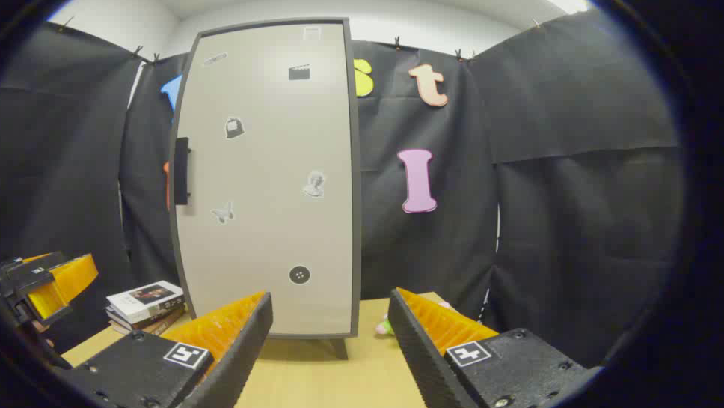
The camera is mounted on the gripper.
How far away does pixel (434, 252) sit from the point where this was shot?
109.7cm.
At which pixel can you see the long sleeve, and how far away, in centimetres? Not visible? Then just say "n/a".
n/a
